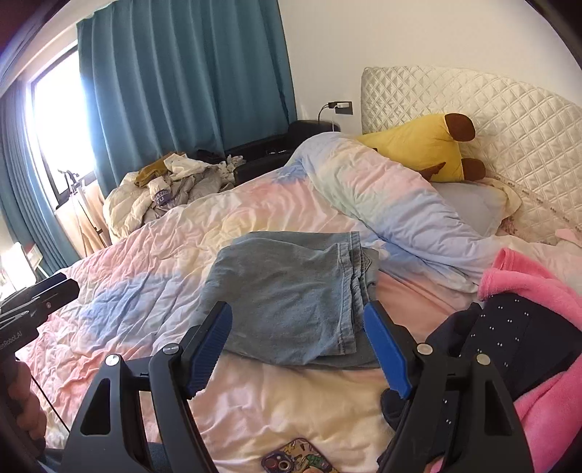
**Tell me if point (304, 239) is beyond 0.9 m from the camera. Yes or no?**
no

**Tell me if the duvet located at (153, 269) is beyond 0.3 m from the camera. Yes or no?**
yes

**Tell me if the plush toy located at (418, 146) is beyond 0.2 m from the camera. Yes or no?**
yes

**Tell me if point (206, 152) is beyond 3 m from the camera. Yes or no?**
no

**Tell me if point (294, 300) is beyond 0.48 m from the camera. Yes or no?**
no

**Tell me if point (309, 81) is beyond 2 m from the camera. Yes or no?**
no

